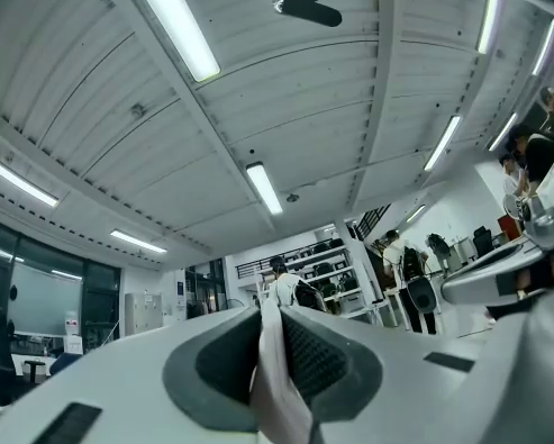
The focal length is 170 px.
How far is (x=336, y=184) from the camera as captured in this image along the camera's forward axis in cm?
311.3

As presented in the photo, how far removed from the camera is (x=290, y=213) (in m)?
3.613

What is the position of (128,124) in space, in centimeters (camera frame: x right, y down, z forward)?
(-146.1, -99.4, 120.1)

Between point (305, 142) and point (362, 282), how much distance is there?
278.5 centimetres

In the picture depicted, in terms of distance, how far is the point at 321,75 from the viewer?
1.363m

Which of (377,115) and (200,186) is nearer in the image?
(377,115)

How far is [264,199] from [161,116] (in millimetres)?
1598

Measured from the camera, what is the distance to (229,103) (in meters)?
1.423

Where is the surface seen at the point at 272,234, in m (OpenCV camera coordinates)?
(-0.107, 0.301, 4.112)

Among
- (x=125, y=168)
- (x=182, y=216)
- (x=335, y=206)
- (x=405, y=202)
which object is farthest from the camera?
(x=405, y=202)

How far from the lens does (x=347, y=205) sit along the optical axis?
12.888ft

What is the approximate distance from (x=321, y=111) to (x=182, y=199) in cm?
229.3

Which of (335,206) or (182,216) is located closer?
(182,216)

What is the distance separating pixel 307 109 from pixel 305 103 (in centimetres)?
7.8

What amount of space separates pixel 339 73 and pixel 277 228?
10.739 ft

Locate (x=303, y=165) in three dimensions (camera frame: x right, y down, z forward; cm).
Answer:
(41.0, -84.4, 248.0)

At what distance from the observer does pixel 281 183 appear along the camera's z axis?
271.2 centimetres

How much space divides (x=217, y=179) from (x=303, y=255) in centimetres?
228.2

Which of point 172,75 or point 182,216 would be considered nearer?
point 172,75

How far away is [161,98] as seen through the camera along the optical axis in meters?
1.146

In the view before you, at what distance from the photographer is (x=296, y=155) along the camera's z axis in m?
2.255

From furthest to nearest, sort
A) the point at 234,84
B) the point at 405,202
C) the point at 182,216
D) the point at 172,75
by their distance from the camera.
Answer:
the point at 405,202
the point at 182,216
the point at 234,84
the point at 172,75

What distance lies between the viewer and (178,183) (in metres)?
2.101
